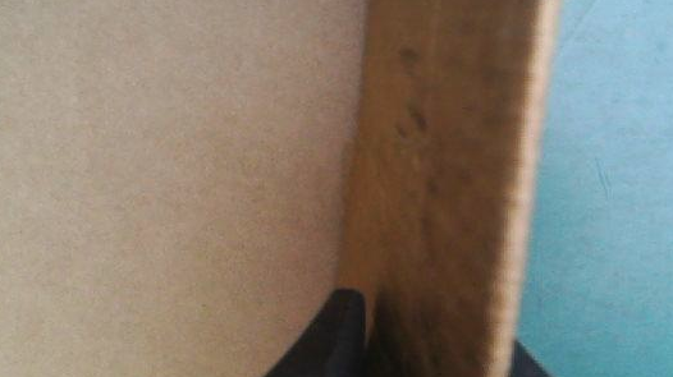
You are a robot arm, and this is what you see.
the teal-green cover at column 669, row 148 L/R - right
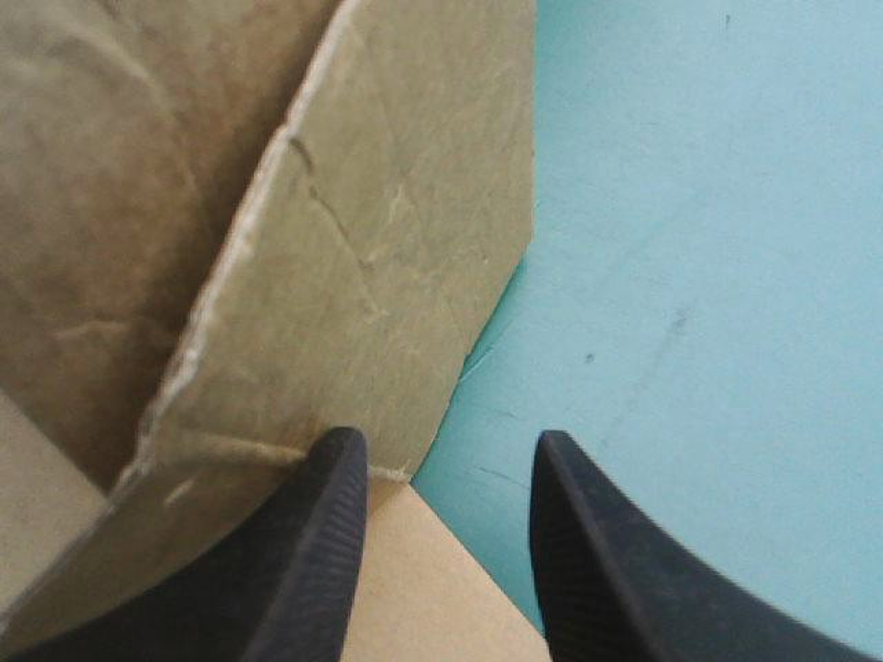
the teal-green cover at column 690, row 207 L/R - right
